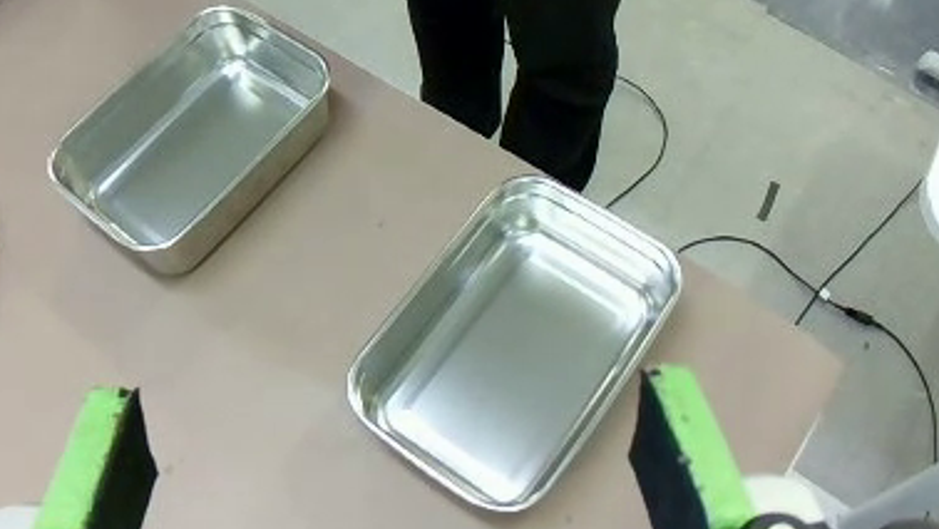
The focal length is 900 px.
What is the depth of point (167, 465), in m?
0.516
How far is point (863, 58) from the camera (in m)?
1.673
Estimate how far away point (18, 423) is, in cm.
54.1
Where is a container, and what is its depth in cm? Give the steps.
Location: (185, 147)
Opposite edges: (102, 228), (292, 38)
Apparent size = √((292 - 102)² + (228 - 38)²) = 269 px
True size ≈ 19.0 cm
Distance from the camera = focal length × true size / apparent size = 900 × 19.0 / 269 = 63.6 cm
